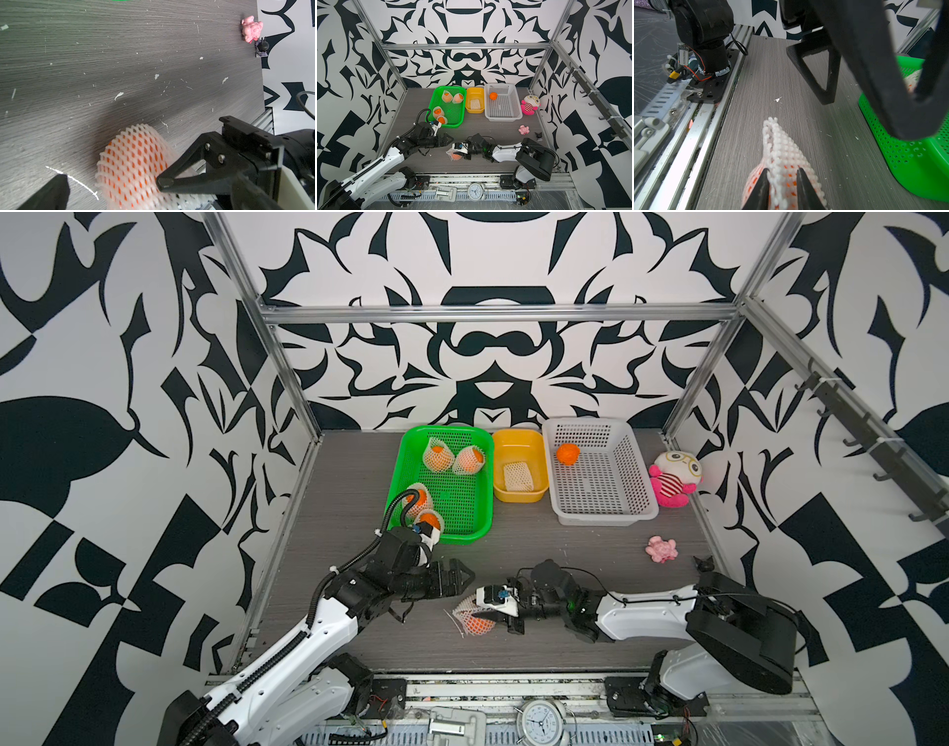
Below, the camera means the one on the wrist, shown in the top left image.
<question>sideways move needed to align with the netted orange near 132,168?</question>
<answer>Left 1.3 cm</answer>
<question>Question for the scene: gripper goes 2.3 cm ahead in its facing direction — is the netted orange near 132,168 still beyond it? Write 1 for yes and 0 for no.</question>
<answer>1</answer>
